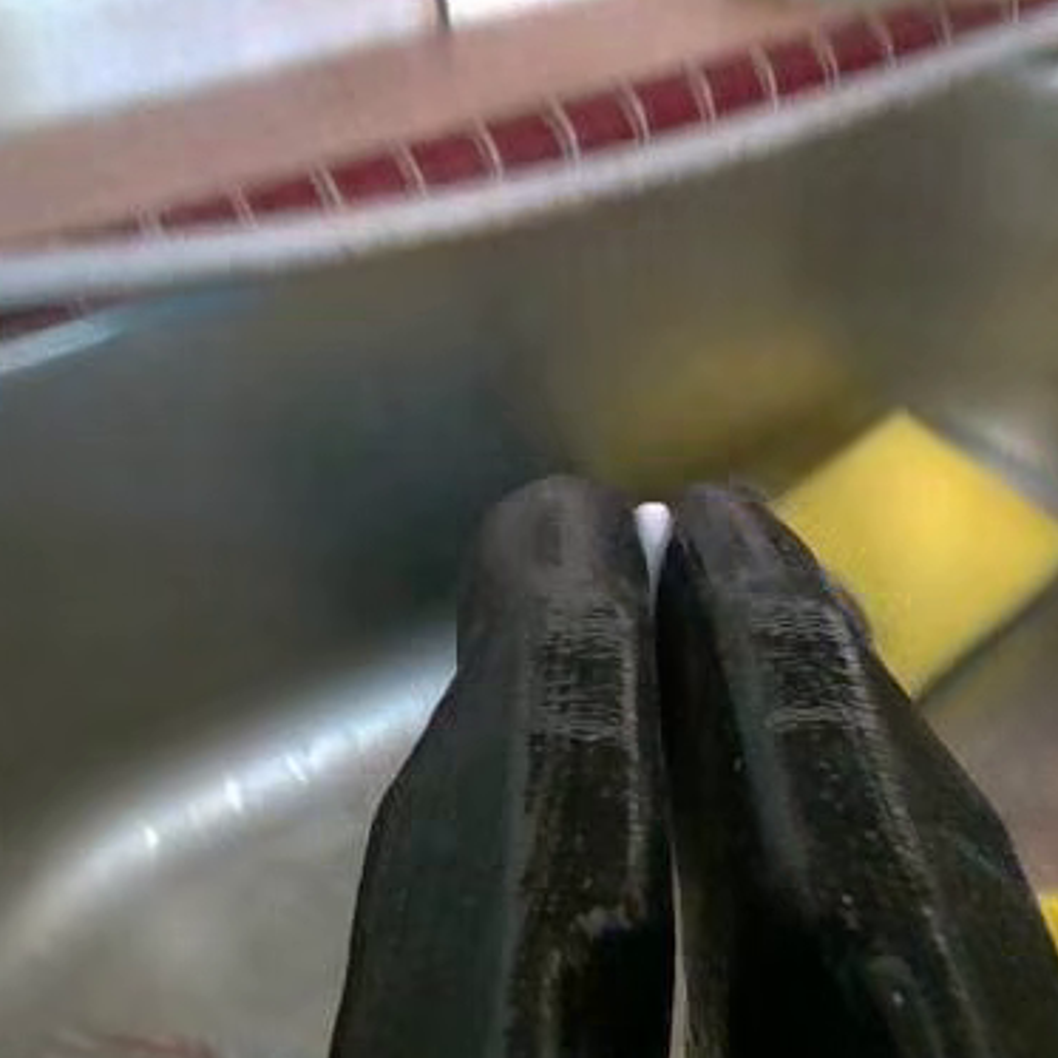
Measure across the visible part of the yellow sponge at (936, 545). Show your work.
Real size ≈ 6.8 cm
Edge pixels: (854, 443), (999, 624)
Size in pixels = √((999 − 854)² + (624 − 443)²) = 232 px
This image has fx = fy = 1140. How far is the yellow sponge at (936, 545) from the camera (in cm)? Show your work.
Distance = focal length × real size ÷ size in pixels = 1140 × 6.8 ÷ 232 = 33.4 cm
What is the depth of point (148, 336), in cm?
22.7
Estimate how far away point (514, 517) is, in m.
0.088
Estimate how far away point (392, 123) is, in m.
0.270
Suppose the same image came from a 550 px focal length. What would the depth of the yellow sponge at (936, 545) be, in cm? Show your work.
Distance = focal length × real size ÷ size in pixels = 550 × 6.8 ÷ 232 = 16.1 cm
